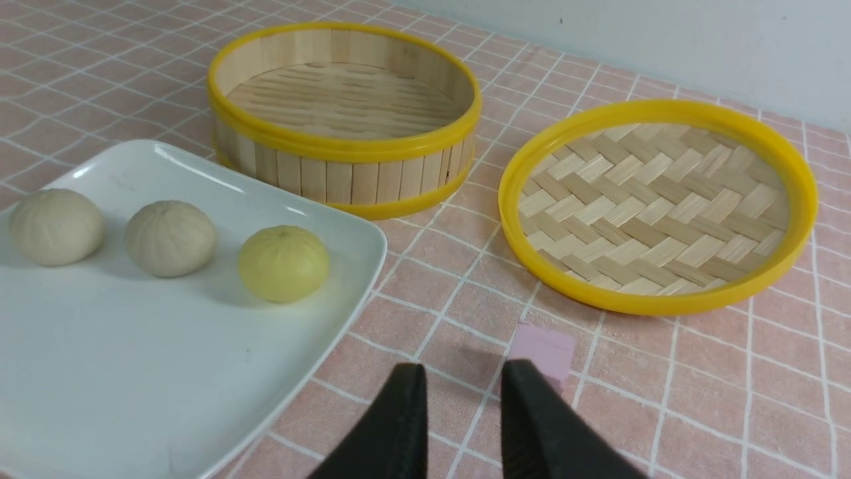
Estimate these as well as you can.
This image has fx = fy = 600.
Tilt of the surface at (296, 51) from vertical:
1°
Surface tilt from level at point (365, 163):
90°
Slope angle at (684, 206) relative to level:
25°
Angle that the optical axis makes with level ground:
40°
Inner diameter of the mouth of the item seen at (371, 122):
21.6 cm
